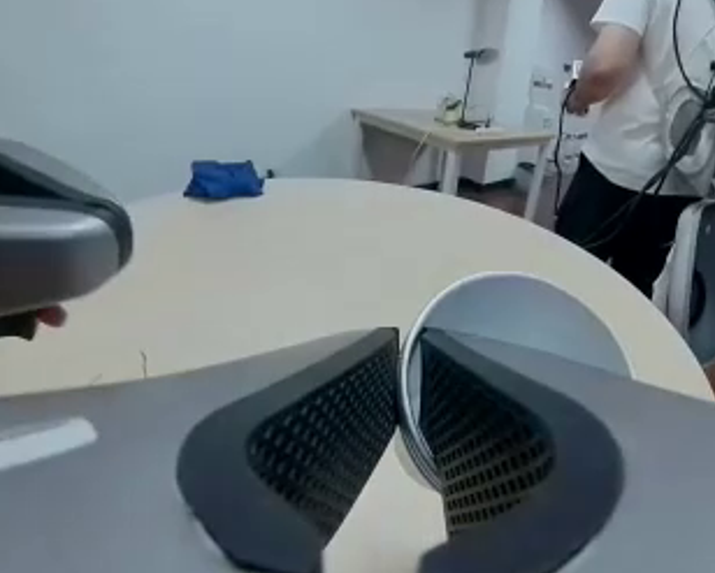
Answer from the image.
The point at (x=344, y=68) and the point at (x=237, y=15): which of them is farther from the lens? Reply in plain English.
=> The point at (x=344, y=68) lies farther out.
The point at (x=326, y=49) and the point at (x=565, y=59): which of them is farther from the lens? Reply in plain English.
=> The point at (x=565, y=59) lies farther out.
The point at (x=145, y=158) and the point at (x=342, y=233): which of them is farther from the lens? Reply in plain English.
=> The point at (x=145, y=158) lies farther out.
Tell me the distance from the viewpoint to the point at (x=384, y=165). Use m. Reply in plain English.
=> Somewhere near 2.49m.
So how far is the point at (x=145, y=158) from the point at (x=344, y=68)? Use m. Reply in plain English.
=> About 1.30m apart.
